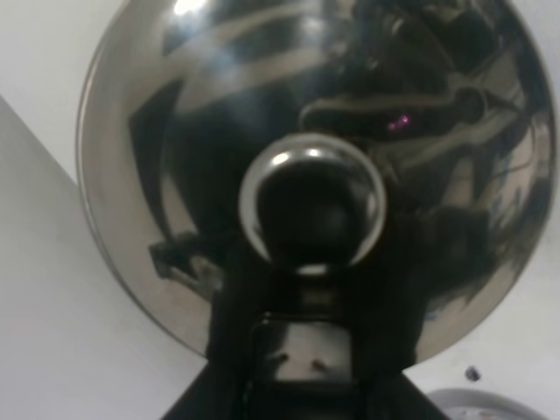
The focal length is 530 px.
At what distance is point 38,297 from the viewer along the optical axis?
0.444m

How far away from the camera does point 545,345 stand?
9.99 inches

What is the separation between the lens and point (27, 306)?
1.444 ft

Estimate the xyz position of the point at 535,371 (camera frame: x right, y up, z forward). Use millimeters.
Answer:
(124, -79, 266)

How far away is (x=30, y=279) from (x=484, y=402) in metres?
0.357

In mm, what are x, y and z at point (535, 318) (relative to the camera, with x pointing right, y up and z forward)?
(116, -49, 247)

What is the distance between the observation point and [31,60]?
31.0cm

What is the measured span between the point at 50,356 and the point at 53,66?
0.248 metres

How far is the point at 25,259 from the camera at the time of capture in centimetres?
44.5

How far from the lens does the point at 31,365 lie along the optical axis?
42.8 cm

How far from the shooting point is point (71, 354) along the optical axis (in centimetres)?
44.5

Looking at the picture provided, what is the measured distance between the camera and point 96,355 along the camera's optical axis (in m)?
0.451

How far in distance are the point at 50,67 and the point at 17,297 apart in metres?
0.219

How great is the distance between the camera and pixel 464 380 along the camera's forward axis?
0.971 feet

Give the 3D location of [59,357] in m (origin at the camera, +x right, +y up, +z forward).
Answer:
(-0.184, -0.119, 0.441)
